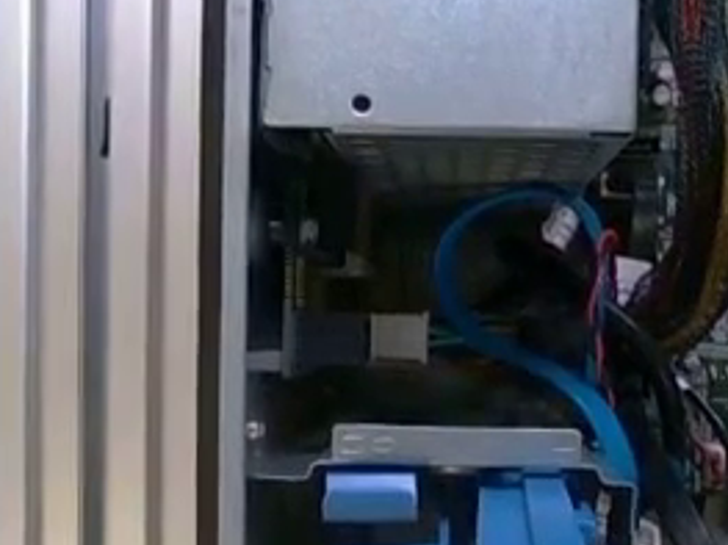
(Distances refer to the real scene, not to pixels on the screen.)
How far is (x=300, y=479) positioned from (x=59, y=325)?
7.37 inches

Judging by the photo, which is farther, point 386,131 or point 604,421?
point 604,421

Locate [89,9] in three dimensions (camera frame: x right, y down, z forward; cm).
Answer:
(-8.7, -8.3, 36.5)

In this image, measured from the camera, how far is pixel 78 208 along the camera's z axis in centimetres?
36.1

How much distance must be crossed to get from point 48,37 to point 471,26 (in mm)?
219

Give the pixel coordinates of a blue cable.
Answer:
(449, 275)

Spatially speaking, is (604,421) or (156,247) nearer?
(604,421)

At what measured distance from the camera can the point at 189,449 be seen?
1.162 ft

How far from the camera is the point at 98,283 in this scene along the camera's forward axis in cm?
36.0

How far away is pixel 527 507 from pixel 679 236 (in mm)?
96

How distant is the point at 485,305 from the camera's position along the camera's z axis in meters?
0.27

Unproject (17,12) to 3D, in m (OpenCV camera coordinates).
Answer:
(-0.110, -0.082, 0.365)

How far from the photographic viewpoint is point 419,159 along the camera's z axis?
20.8 cm

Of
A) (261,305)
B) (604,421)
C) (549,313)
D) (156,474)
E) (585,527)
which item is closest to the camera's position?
(585,527)

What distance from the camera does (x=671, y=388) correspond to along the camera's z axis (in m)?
0.25

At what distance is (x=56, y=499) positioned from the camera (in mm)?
357

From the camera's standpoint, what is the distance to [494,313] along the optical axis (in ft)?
0.89
